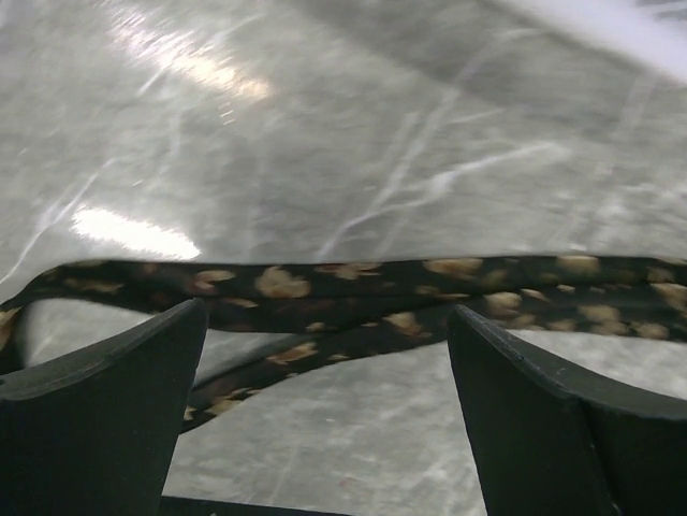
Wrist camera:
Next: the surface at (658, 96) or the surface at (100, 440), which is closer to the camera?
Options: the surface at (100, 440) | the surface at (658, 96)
the surface at (100, 440)
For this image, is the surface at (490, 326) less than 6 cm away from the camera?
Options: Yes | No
No
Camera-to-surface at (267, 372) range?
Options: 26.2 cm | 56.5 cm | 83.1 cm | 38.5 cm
26.2 cm
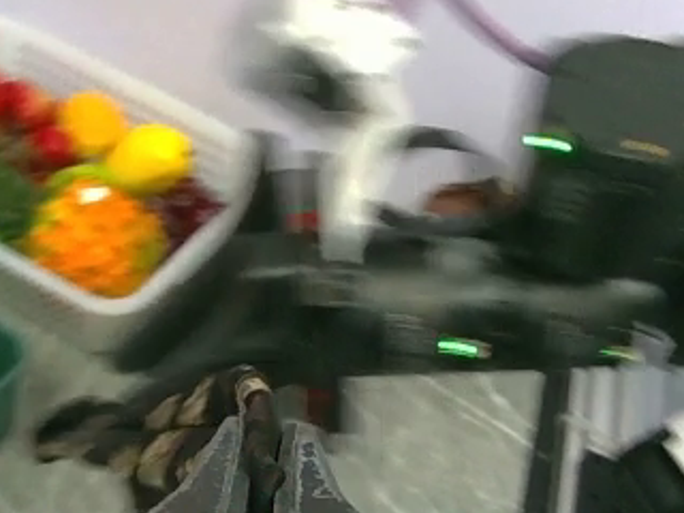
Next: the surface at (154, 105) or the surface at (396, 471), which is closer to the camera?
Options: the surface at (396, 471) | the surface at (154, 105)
the surface at (396, 471)
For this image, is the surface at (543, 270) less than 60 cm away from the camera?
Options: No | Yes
Yes
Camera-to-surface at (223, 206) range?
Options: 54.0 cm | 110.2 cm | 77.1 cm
77.1 cm
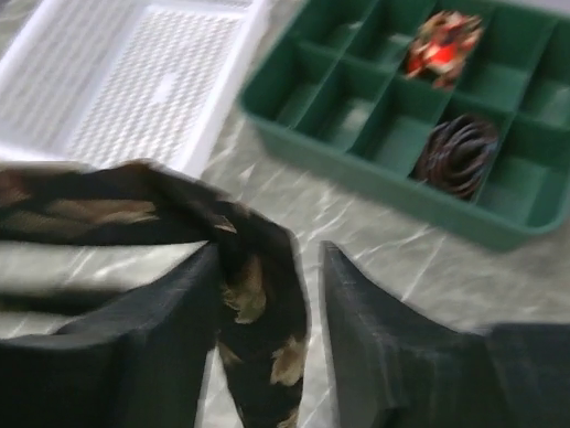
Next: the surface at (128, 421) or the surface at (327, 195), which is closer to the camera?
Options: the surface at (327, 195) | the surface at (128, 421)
the surface at (128, 421)
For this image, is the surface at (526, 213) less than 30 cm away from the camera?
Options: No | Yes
No
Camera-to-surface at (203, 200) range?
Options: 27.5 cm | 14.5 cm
14.5 cm
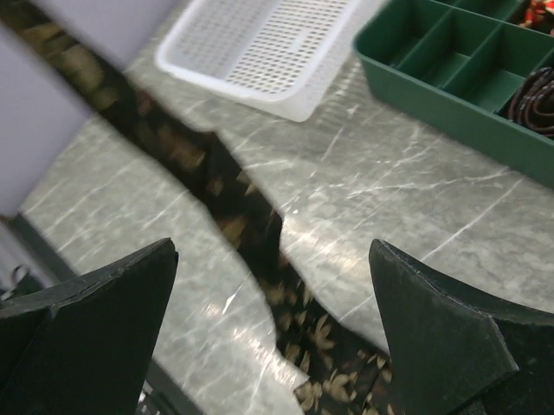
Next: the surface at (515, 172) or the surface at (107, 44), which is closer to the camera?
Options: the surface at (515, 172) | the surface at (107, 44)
the surface at (515, 172)
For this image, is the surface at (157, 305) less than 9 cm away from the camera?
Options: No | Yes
No
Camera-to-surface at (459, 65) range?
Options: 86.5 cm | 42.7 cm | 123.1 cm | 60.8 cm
42.7 cm
